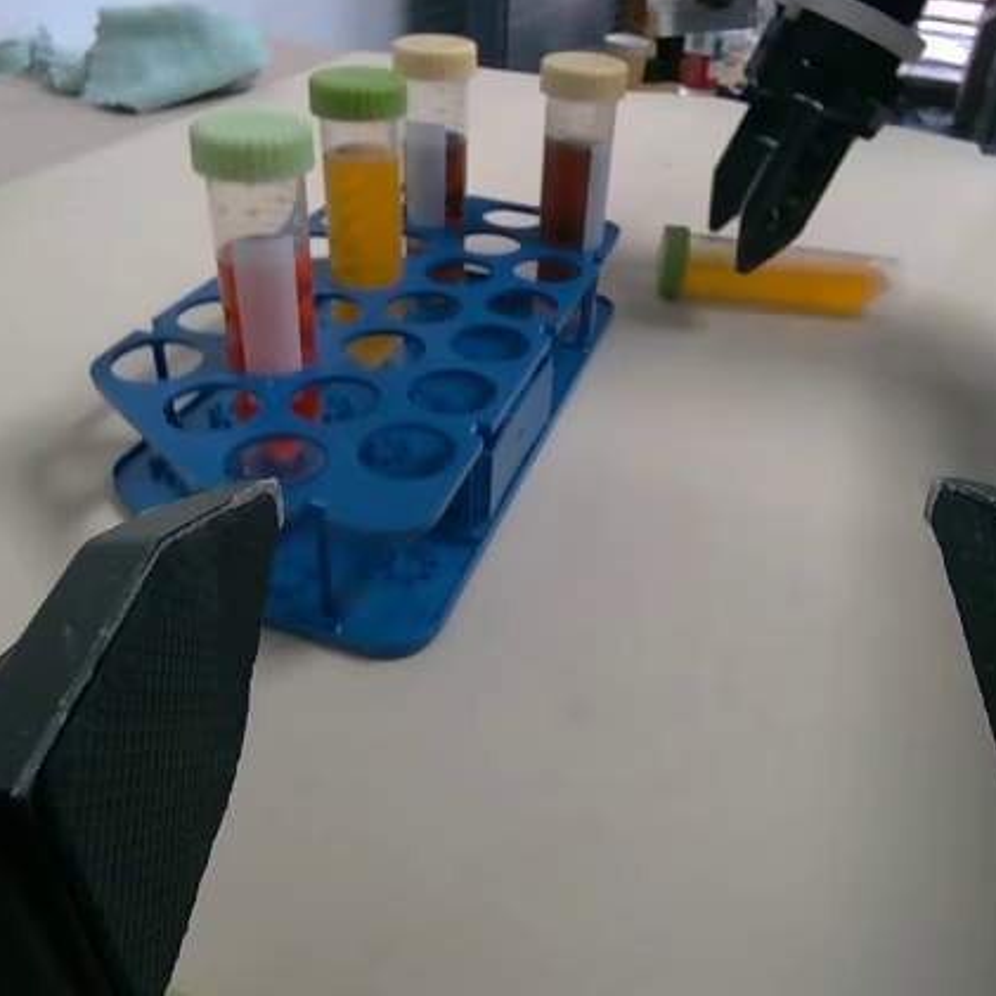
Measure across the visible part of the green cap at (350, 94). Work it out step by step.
Actual size ≈ 3.2 cm
Edges: (311, 94), (405, 94)
Size in pixels = 405 − 311 = 94 px
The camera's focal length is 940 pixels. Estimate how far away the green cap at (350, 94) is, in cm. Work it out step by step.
Depth = focal length × actual size / size in pixels = 940 × 3.2 / 94 = 32.0 cm
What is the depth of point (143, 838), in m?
0.067
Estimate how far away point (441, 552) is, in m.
0.285
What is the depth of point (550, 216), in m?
0.391
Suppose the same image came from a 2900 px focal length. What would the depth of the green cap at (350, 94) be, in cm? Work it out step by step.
Depth = focal length × actual size / size in pixels = 2900 × 3.2 / 94 = 98.7 cm
